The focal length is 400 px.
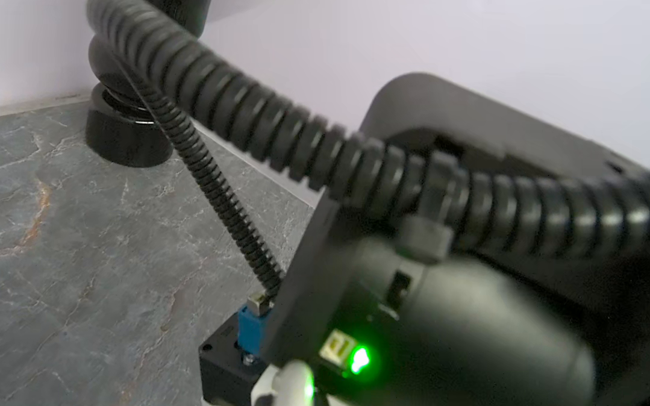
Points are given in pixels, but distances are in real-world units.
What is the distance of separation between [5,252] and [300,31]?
1.263 ft

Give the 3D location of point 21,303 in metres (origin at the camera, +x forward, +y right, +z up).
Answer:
(0.244, -0.197, -0.061)

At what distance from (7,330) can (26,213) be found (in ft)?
0.336

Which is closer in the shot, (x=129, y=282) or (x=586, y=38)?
(x=129, y=282)

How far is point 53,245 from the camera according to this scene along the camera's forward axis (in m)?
0.285

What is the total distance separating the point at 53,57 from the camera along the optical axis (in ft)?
1.424

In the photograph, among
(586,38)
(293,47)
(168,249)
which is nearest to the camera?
(168,249)

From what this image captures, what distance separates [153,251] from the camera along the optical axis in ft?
1.072

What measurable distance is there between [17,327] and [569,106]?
1.691ft

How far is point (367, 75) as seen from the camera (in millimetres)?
492

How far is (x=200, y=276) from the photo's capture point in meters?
0.329

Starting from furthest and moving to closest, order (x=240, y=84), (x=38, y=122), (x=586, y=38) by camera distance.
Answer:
(x=586, y=38) > (x=38, y=122) > (x=240, y=84)

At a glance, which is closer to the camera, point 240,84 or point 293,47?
point 240,84

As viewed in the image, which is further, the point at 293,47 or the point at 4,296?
the point at 293,47

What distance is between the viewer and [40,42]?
41.0 cm

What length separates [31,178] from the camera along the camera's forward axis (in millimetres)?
324

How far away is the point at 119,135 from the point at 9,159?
0.095 meters

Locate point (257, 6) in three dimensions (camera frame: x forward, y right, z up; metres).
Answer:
(0.505, -0.088, 0.236)

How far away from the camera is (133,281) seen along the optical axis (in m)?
0.295

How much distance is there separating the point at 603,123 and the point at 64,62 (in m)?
0.599

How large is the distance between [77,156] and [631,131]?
1.803 ft

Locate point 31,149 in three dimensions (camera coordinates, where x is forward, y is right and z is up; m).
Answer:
(0.348, -0.275, 0.047)

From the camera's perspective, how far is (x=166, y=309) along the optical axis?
0.955ft
